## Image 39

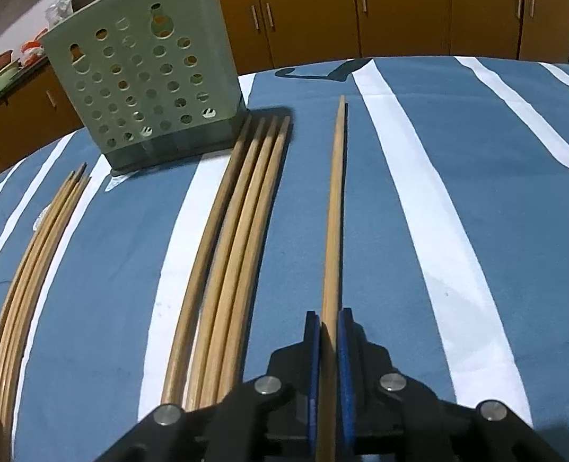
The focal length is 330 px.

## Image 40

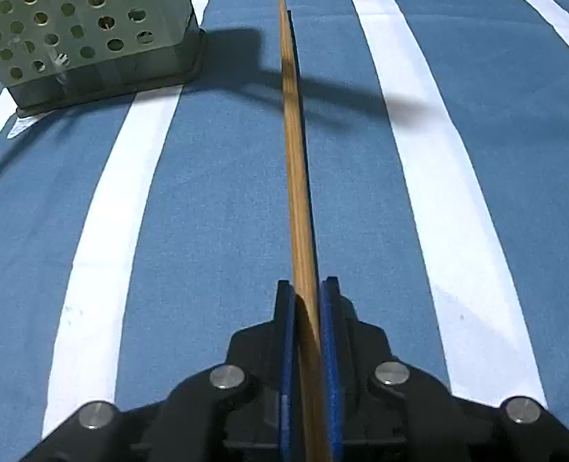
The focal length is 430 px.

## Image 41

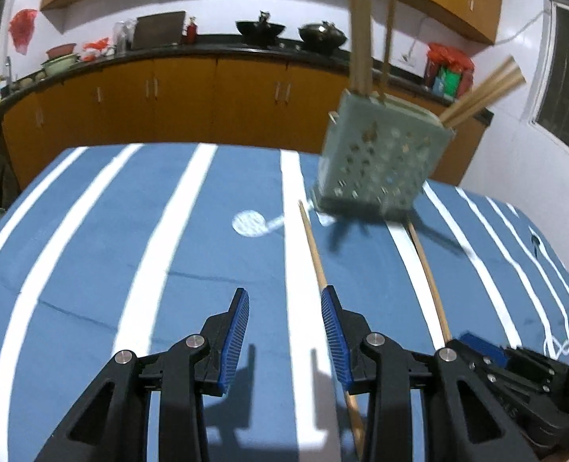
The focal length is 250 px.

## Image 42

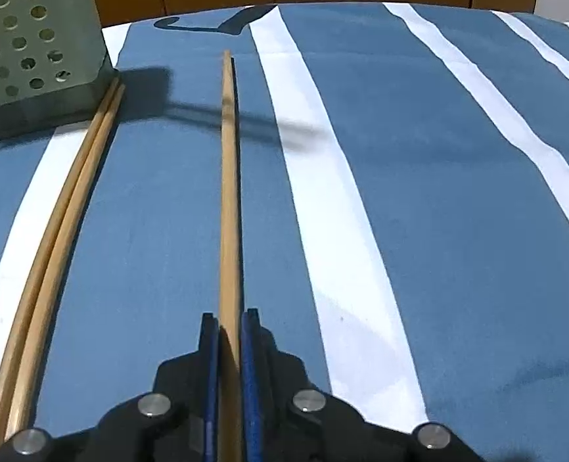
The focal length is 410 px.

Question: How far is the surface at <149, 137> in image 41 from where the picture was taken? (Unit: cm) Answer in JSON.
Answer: {"result_cm": 133.4}

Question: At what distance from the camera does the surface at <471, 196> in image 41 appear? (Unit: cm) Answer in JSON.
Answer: {"result_cm": 45.3}

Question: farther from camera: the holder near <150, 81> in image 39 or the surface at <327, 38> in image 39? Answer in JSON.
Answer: {"result": "surface at <327, 38> in image 39"}

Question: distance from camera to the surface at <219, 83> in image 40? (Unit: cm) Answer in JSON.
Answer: {"result_cm": 21.6}

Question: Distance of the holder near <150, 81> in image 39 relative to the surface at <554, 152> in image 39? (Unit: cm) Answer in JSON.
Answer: {"result_cm": 30.1}

